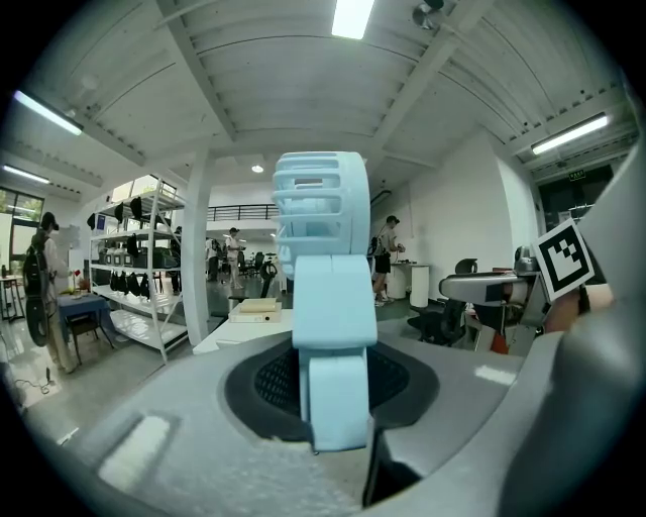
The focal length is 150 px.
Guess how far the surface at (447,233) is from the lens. It's 2059 mm away.
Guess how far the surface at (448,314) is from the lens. It's 1133 mm away.
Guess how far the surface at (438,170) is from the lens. It's 2072 mm away.
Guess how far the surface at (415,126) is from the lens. It's 1463 mm away.
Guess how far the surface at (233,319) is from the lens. It's 780 mm away.
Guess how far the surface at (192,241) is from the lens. It's 1462 mm away.
